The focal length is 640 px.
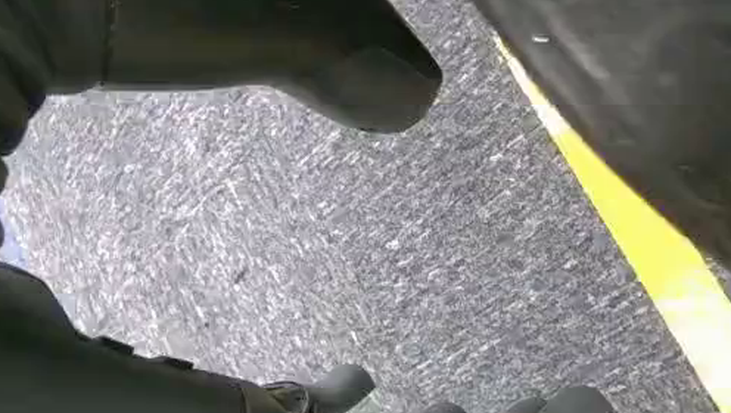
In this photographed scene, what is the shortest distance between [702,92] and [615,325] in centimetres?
63.8

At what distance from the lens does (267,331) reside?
96.5 cm

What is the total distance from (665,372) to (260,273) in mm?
585

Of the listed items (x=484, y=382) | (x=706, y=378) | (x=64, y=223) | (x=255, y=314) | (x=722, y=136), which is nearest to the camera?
(x=722, y=136)

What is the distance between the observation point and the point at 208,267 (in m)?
1.037

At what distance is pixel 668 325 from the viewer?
0.599m

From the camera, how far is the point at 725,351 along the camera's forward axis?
22.26 inches

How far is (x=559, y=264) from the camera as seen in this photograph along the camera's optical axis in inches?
26.32

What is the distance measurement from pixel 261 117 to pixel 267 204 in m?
0.123

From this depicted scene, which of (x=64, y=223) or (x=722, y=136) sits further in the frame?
(x=64, y=223)

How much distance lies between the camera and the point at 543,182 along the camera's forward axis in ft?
2.220

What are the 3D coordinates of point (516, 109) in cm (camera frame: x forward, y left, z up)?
(69.1, -16.6, 10.5)

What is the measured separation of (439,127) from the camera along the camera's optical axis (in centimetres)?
75.4

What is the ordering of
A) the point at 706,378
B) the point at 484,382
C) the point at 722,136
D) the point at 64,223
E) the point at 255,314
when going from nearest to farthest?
the point at 722,136, the point at 706,378, the point at 484,382, the point at 255,314, the point at 64,223

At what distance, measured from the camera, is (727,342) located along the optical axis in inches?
22.20

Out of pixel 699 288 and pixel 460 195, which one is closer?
pixel 699 288

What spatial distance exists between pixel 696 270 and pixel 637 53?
1.995 ft

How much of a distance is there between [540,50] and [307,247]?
0.848 meters

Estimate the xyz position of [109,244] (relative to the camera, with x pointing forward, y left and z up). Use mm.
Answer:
(1205, 455, -71)

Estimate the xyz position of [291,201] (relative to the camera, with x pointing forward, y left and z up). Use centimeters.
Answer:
(91.3, 10.1, 0.6)

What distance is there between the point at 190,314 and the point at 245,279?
0.153 meters

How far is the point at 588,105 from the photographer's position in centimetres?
6.1
